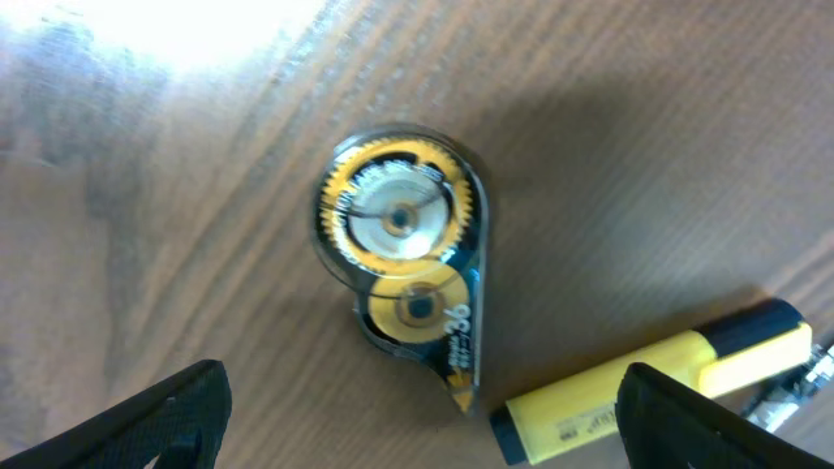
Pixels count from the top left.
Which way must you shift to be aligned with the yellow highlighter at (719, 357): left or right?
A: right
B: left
A
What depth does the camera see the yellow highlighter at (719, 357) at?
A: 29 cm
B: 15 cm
B
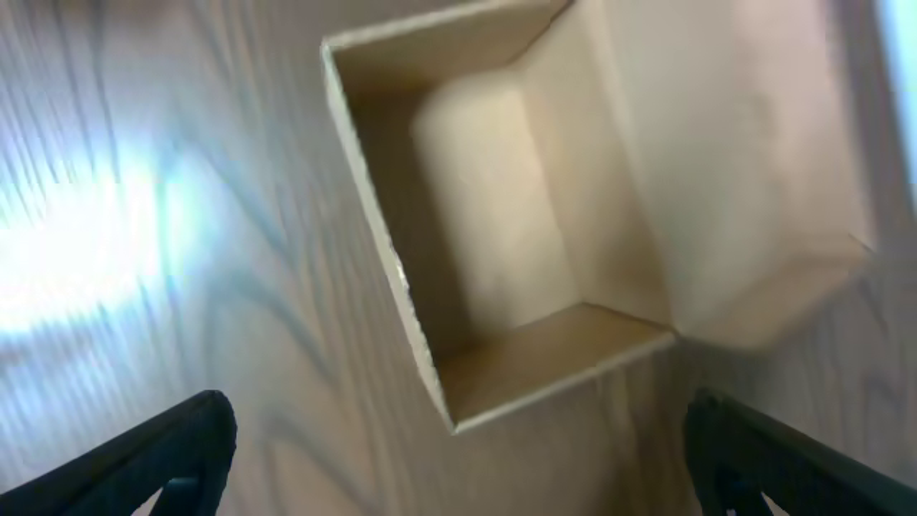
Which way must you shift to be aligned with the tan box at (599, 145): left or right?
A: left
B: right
B
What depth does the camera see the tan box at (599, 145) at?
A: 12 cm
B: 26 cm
B
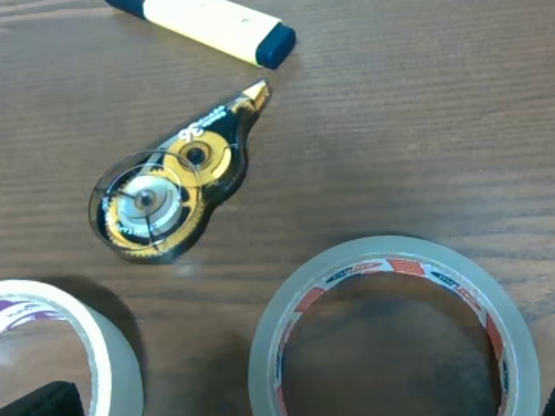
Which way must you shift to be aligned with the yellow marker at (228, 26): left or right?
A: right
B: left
B
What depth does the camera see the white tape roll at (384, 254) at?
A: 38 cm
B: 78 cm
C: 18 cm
C
